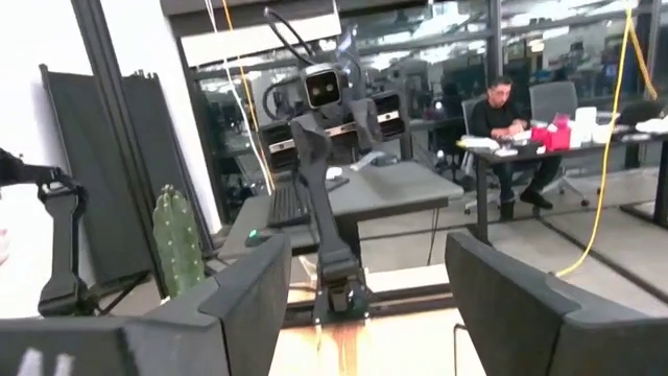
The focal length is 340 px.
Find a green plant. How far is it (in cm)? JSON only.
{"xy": [174, 225], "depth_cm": 56.9}
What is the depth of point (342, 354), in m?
0.66
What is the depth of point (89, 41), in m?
0.58
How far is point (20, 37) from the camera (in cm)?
250.6
